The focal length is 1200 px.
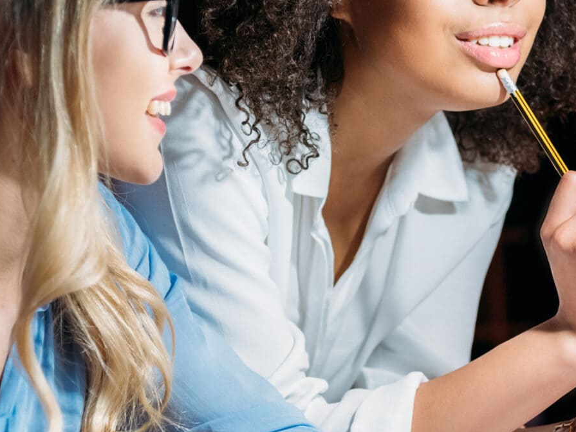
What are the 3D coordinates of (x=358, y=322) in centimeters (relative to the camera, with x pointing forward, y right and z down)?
(186, 11, 17)

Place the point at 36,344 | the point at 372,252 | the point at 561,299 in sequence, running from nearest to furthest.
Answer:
the point at 36,344 < the point at 561,299 < the point at 372,252

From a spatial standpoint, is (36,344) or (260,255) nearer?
(36,344)

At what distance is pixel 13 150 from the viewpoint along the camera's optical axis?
3.61 ft

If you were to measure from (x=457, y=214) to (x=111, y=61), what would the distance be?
859 mm

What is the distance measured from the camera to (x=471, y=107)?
5.33ft

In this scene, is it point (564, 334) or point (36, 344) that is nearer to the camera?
point (36, 344)

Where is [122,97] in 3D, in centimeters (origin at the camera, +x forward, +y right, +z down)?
(115, -16, -11)

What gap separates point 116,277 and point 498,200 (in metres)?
0.90

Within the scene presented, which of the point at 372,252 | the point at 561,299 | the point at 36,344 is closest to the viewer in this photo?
the point at 36,344

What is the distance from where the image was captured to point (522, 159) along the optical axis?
1958mm

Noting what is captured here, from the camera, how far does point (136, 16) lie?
1155 millimetres

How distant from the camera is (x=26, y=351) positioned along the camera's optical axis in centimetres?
103

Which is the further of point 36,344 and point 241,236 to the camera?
point 241,236

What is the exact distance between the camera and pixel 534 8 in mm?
1639

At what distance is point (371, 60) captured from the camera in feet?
5.52

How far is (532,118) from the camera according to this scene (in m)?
1.52

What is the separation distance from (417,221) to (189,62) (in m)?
0.71

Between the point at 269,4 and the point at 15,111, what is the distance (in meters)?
0.64

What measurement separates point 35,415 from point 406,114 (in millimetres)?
780

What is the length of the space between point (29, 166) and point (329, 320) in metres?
0.80

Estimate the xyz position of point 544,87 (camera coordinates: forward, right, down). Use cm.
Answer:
(196, 42, -21)

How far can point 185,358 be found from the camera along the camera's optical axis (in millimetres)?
1260
